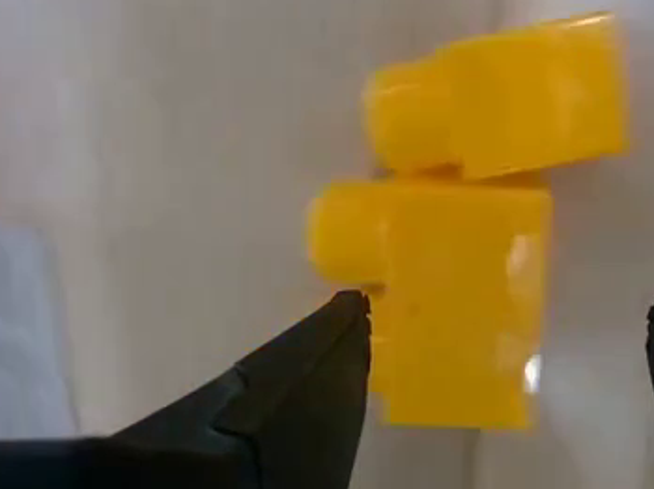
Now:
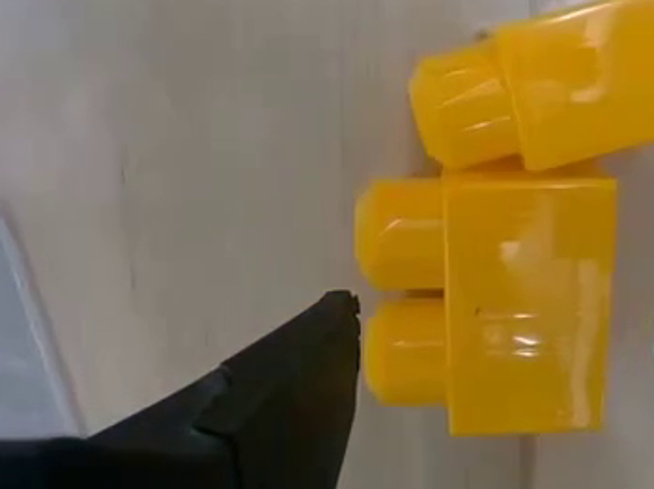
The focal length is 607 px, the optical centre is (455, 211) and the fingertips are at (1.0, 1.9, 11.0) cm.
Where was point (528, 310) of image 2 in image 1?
[468, 312]
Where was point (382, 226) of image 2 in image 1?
[337, 226]
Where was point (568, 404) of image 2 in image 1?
[508, 402]
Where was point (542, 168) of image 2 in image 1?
[483, 177]
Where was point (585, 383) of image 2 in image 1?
[522, 384]
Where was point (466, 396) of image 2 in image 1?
[406, 390]
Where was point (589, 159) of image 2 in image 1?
[526, 172]
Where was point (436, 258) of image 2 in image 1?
[384, 258]
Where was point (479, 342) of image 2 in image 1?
[419, 340]
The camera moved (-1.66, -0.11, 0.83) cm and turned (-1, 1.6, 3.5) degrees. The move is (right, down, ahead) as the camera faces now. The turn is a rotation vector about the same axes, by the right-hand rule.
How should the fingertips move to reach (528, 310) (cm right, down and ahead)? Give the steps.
Same point in image 1: (468, 312)
Lens distortion: small
Corrected for the turn = (468, 312) rotated by (1, -1.6, -3.5) degrees = (457, 301)
Parallax in x = 457 - 528 = -71 px
Pixels from centre = 457 - 455 = 2 px
Depth = (focal length * move right - pixels from centre * move ahead) / parallax = (607 * (-1.66) - 2 * 0.83) / (-71) = (-1007.62 - 1.66) / (-71) = -1009.28 / (-71) = 14.2 cm
Right of the camera = (x - centre x) * depth / focal length = (528 - 455) * 14.2 / 607 = 1.7 cm
Down from the camera = (y - centre y) * depth / focal length = (310 - 211) * 14.2 / 607 = 2.3 cm
From the fingertips = (right, down, depth) - fingertips = (1.7, 2.3, 14.2) - (1.0, 1.9, 11.0) = (0.7, 0.4, 3.2) cm
Between the fingers? no
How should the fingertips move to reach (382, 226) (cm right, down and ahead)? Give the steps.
Same point in image 1: (337, 226)
Lens distortion: small
Corrected for the turn = (337, 226) rotated by (1, -1.6, -3.5) degrees = (320, 223)
Parallax in x = 320 - 382 = -62 px
Pixels from centre = 320 - 455 = -135 px
Depth = (focal length * move right - pixels from centre * move ahead) / parallax = (607 * (-1.66) - (-135) * 0.83) / (-62) = (-1007.62 - (-112.05)) / (-62) = -895.57 / (-62) = 14.4 cm
Right of the camera = (x - centre x) * depth / focal length = (382 - 455) * 14.4 / 607 = -1.7 cm
Down from the camera = (y - centre y) * depth / focal length = (226 - 211) * 14.4 / 607 = 0.4 cm
From the fingertips = (right, down, depth) - fingertips = (-1.7, 0.4, 14.4) - (1.0, 1.9, 11.0) = (-2.7, -1.5, 3.4) cm
Between the fingers? no
